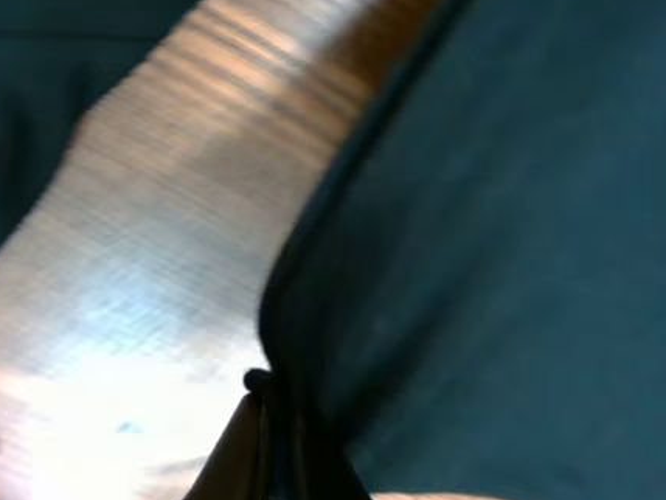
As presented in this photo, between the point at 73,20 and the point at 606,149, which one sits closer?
the point at 73,20

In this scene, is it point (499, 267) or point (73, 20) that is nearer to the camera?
point (73, 20)

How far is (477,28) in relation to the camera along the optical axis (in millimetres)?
159

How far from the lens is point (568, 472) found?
23.5 centimetres

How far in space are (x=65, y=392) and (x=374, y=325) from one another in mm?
128

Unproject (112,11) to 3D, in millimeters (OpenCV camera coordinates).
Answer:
(-62, -68, 136)

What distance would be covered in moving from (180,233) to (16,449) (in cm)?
12.5

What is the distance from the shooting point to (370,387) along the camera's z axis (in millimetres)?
208

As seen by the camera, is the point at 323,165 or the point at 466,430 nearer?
the point at 323,165

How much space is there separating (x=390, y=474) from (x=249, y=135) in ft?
0.508

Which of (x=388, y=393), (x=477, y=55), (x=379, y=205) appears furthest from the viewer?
(x=388, y=393)

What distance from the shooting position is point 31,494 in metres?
0.213

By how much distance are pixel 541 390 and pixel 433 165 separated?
110mm

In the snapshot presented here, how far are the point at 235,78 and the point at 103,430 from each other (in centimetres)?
15.4

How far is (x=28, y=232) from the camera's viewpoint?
0.170 metres

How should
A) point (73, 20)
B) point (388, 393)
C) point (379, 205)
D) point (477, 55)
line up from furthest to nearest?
point (388, 393), point (379, 205), point (477, 55), point (73, 20)

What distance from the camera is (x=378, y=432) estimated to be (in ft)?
0.703

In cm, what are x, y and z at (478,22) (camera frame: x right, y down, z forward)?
(4.4, -7.0, 15.8)

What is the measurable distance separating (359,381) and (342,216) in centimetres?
6.9

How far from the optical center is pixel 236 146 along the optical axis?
0.168 meters

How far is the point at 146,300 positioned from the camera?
185 millimetres

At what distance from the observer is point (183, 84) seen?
0.159 metres

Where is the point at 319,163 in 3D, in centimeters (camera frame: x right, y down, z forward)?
(-0.5, -3.0, 17.4)
